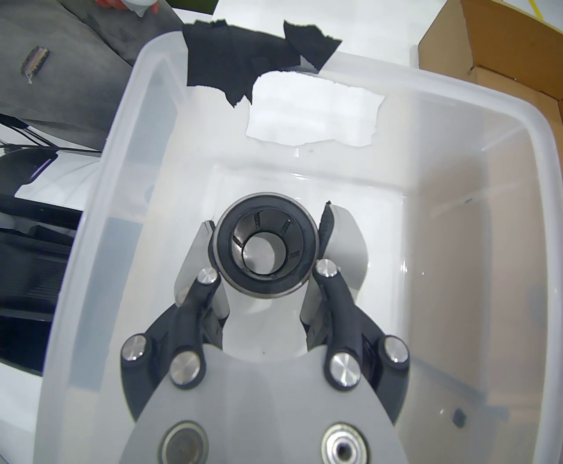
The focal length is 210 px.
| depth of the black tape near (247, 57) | 9.2 cm. |
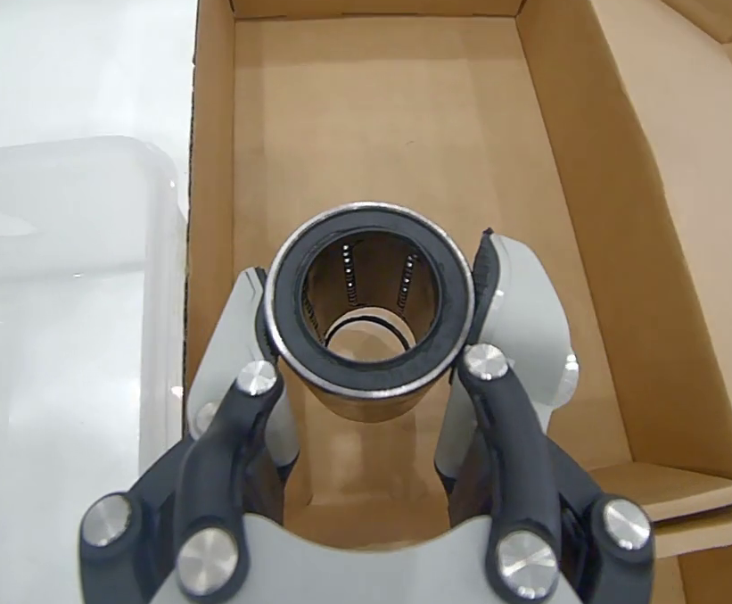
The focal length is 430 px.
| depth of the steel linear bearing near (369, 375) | 10.1 cm. |
